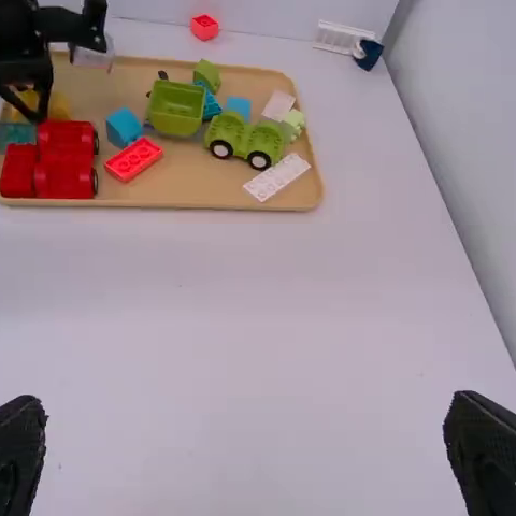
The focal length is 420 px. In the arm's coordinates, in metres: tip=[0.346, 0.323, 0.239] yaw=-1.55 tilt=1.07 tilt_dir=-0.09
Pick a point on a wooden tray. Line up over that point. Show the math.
Wooden tray: pixel (187, 180)
Where the gripper would land: (181, 513)
Error right in the picture ≈ -0.019 m
Error up in the picture ≈ 0.337 m
Picture right, in the arm's axes = (cos(yaw), sin(yaw)) = (cos(-1.55), sin(-1.55)) = (0.021, -1.000)
Picture up, in the arm's axes = (-sin(yaw), cos(yaw)) = (1.000, 0.021)
Move = error right * picture right + error up * picture up = -0.019 * (0.021, -1.000) + 0.337 * (1.000, 0.021) = (0.337, 0.026) m
Target = tip + move = (0.346, 0.323) + (0.337, 0.026) = (0.683, 0.349) m
Length of the move = sqrt(0.337^2 + 0.026^2) = 0.338 m
Lined up before the move (within 0.02 m)? 0.338 >= 0.02, so no
